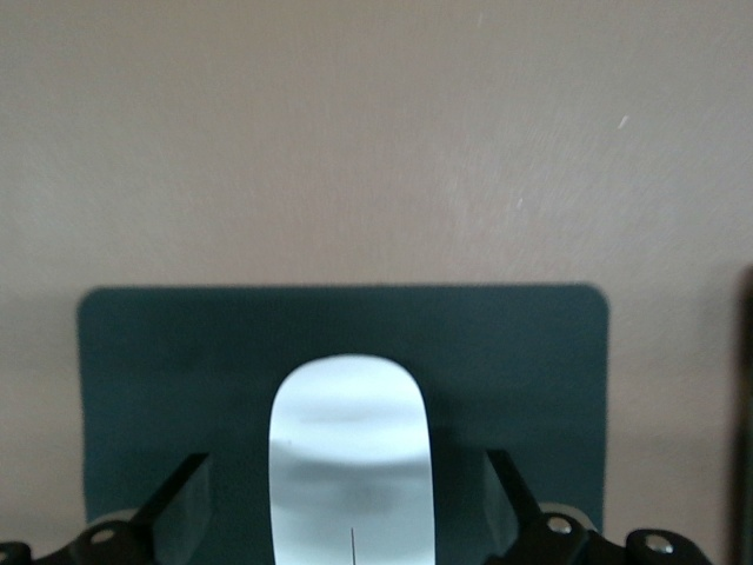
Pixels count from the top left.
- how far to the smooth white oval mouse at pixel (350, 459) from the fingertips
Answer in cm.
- 0.1 cm
